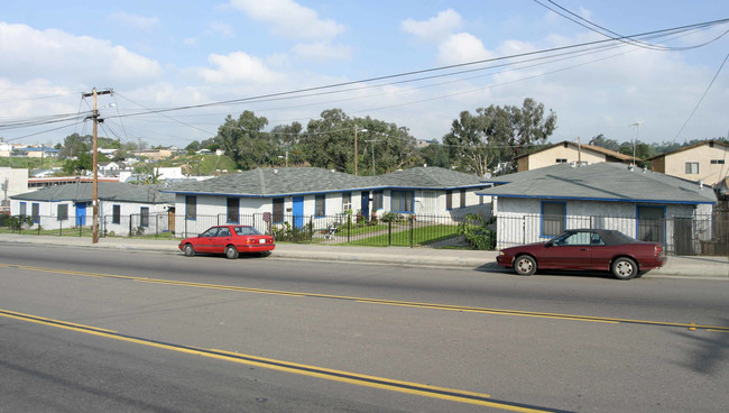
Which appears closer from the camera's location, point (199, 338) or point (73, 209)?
point (199, 338)

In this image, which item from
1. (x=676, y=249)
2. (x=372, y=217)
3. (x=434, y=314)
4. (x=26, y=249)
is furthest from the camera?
(x=372, y=217)

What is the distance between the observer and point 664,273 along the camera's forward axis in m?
16.2

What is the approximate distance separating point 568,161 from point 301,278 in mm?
45348

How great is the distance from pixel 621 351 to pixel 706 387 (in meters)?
1.52

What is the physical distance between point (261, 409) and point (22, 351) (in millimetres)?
5027

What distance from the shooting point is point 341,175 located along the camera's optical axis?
1570 inches

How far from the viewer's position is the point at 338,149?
227 ft

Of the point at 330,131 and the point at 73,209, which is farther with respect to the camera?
the point at 330,131

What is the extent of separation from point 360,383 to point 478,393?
4.73 ft

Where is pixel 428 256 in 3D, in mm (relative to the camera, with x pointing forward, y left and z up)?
(20438, -2448, -1894)

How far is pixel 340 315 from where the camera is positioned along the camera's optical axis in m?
10.6

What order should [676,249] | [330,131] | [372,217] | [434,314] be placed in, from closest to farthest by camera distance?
[434,314], [676,249], [372,217], [330,131]

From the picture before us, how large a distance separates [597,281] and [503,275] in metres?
2.69

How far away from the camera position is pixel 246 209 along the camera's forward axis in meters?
30.0

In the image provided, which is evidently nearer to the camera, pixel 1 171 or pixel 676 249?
pixel 676 249

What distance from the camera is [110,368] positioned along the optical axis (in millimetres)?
7570

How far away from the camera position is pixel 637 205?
20891mm

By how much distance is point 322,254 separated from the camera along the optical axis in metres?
22.1

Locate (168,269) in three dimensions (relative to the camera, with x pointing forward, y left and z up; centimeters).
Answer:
(1850, 672, -218)

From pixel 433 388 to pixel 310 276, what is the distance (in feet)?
33.8

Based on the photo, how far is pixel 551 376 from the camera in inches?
271

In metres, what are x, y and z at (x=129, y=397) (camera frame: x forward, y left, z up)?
(6.43, 2.80, -2.28)
